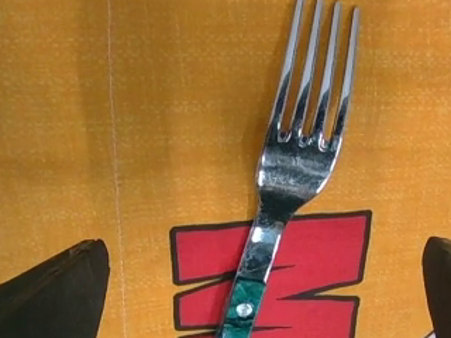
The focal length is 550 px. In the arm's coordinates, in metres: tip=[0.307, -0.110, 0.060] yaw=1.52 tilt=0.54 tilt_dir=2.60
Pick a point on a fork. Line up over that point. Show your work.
Fork: at (298, 161)
Spot straight below the gripper: (231, 192)
Gap right in the image ≈ 0.019 m
Gap up in the image ≈ 0.013 m
Image right, in the arm's axes = (cos(yaw), sin(yaw)) = (cos(1.52), sin(1.52)) = (0.051, 0.999)
Image up, in the arm's axes = (-sin(yaw), cos(yaw)) = (-0.999, 0.051)
Move = gap right × image right + gap up × image up = 0.019 × (0.051, 0.999) + 0.013 × (-0.999, 0.051) = (-0.012, 0.020) m
Goal = tip + move = (0.307, -0.110) + (-0.012, 0.020) = (0.295, -0.090) m
Length of the move = √((-0.012)² + 0.020²) = 0.023 m
Lined up before moving (within 0.02 m)? 0.023 ≥ 0.02, so no
